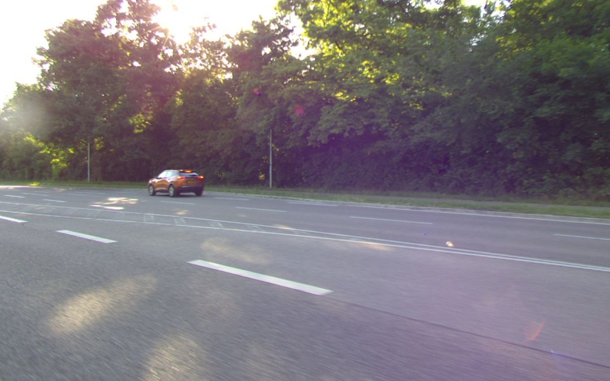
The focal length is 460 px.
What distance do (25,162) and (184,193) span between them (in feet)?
186

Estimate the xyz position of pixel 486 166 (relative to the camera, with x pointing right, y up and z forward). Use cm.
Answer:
(845, 106, 2079)

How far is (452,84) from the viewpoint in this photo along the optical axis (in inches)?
825

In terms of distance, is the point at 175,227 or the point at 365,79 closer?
the point at 175,227

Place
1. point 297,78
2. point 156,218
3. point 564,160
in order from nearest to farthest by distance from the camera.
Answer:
point 156,218, point 564,160, point 297,78

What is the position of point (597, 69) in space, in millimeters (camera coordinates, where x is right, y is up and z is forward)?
(10880, 4356, 16105)

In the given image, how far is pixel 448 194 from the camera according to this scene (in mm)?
22228

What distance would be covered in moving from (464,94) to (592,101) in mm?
5654

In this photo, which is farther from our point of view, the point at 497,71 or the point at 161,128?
the point at 161,128

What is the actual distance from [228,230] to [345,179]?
1656 cm

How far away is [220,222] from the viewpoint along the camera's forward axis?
13816 millimetres

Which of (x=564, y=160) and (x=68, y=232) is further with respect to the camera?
(x=564, y=160)

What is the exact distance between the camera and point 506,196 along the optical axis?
19535 mm

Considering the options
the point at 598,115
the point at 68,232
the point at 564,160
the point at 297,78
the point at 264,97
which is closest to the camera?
the point at 68,232

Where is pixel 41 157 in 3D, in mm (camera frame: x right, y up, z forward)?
(-37686, 4673, 68688)

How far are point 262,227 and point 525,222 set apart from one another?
7290mm

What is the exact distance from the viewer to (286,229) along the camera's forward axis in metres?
11.9

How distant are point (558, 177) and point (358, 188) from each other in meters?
11.3

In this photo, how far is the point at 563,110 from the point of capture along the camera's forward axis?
17351mm

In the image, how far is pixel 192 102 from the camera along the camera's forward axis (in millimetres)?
40086

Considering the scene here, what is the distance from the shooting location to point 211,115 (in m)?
38.1

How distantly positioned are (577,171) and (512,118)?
4524 millimetres

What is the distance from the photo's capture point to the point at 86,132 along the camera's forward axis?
37999 mm
